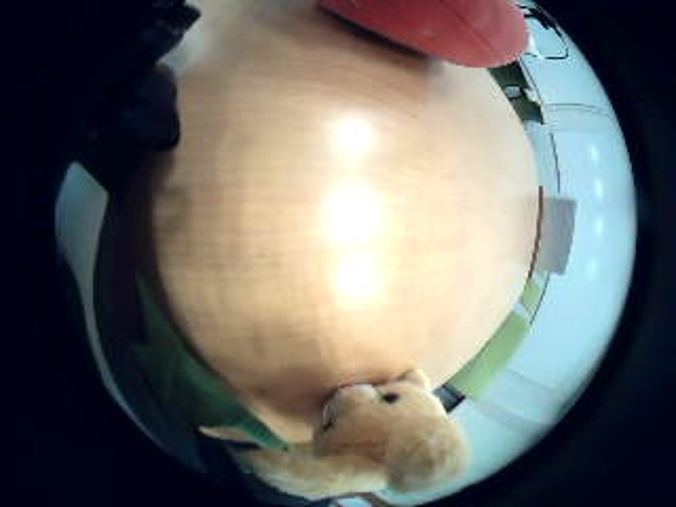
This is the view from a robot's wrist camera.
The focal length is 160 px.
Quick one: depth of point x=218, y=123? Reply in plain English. The z-distance from the camera to point x=218, y=123 is 3.8 cm.
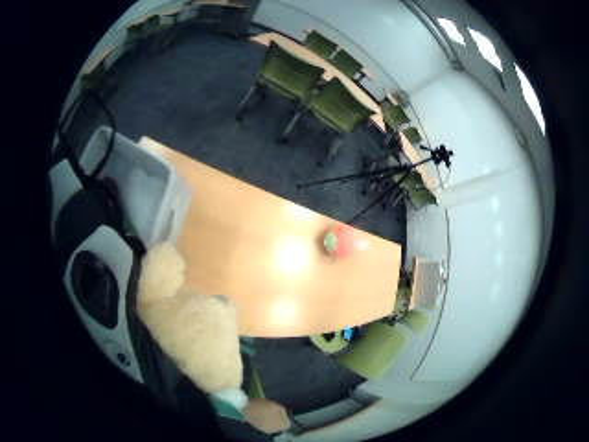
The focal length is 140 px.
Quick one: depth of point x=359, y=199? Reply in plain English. The z-distance from the camera to point x=359, y=199 is 180.3 cm.
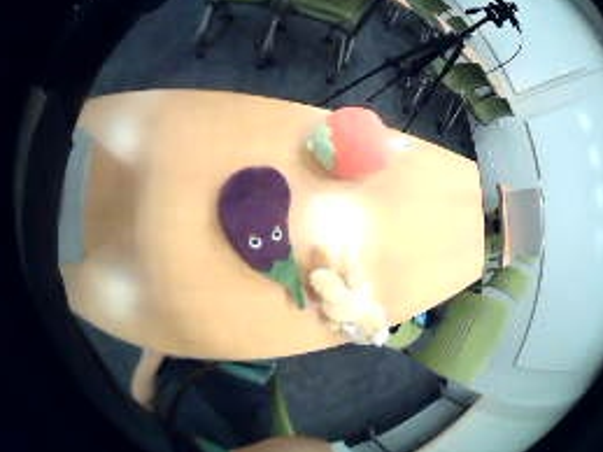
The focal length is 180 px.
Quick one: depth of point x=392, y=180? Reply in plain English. The z-distance from the camera to point x=392, y=180 is 33.5 cm.
